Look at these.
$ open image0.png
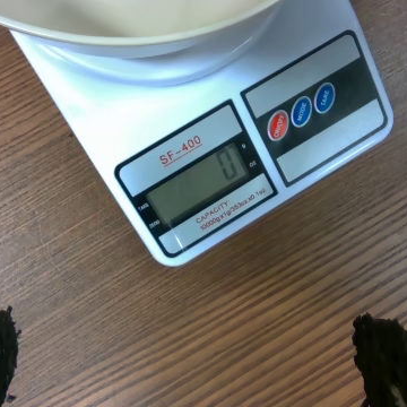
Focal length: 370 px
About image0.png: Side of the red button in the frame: right.
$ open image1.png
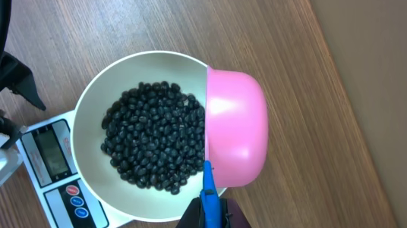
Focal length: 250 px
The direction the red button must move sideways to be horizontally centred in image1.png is right.
